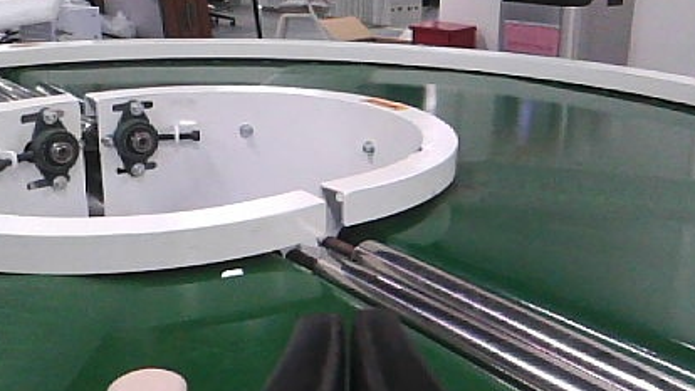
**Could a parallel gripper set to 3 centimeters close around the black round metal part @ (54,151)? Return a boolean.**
false

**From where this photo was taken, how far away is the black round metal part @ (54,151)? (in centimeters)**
105.6

